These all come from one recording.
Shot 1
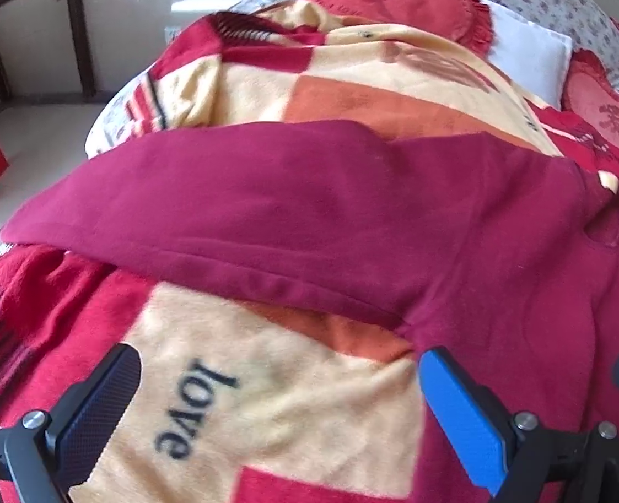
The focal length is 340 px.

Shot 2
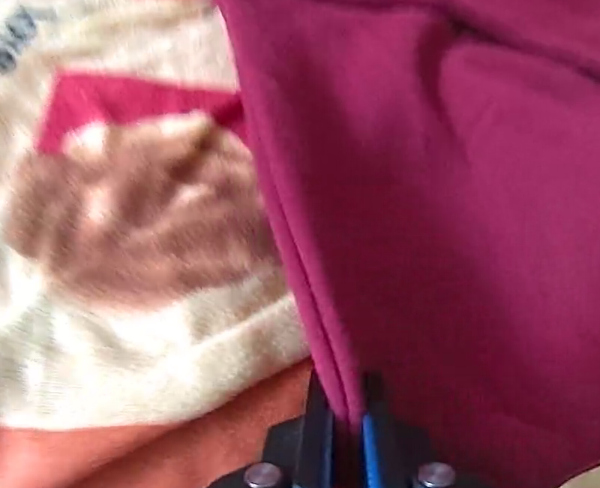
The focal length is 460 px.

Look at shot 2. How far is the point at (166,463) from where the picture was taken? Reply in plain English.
About 135 millimeters.
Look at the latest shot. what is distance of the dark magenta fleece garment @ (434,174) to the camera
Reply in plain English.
Somewhere near 224 millimeters.
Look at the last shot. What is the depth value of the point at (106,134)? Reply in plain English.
It's about 200 millimeters away.
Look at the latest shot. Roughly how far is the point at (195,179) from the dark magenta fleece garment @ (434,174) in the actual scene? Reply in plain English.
roughly 117 millimeters
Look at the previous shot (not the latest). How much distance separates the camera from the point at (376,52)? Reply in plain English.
It's 343 millimeters away.
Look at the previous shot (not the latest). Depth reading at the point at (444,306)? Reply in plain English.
Somewhere near 183 millimeters.
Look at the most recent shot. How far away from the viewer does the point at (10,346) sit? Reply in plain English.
Approximately 138 millimeters.
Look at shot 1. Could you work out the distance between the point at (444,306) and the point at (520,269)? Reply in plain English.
Looks like 74 millimeters.
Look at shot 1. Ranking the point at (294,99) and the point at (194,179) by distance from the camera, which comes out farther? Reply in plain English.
That would be the point at (294,99).
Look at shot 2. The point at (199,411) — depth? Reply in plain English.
The depth is 144 millimeters.
